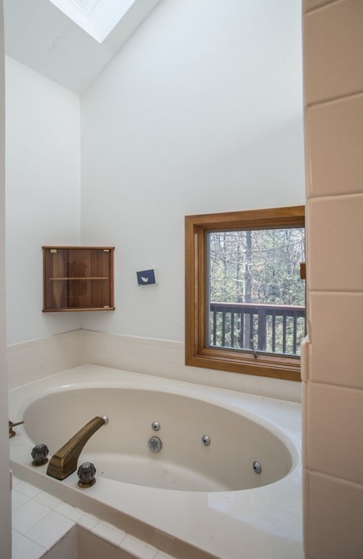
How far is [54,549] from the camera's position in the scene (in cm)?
92

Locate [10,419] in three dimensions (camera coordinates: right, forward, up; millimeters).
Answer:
(-916, 1579, -749)

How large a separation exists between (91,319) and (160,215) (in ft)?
3.40

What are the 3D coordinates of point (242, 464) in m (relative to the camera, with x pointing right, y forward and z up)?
(0.34, 1.64, -1.02)

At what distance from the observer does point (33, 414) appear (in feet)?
5.88

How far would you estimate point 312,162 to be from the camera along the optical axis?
44 cm

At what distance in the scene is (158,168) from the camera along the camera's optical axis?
2.10 m

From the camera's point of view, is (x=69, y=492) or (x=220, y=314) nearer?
(x=69, y=492)

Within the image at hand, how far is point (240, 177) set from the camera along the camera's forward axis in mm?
1835

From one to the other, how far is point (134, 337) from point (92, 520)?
4.14 feet

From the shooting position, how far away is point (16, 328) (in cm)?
197

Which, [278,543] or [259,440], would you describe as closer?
[278,543]

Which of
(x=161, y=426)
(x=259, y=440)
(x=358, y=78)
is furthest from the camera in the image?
(x=161, y=426)

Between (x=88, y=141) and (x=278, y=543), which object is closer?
(x=278, y=543)

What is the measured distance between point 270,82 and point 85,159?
4.84ft

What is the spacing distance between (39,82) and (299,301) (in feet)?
7.71

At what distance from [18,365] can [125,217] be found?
126cm

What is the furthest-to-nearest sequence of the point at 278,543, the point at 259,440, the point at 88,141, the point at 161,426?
1. the point at 88,141
2. the point at 161,426
3. the point at 259,440
4. the point at 278,543

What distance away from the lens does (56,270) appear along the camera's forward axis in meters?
2.22

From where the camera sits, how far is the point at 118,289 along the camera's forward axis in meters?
2.29

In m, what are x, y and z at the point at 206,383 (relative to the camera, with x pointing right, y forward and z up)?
(0.17, 1.99, -0.70)

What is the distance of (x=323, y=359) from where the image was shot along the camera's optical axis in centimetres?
45

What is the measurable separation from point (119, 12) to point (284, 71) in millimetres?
1223
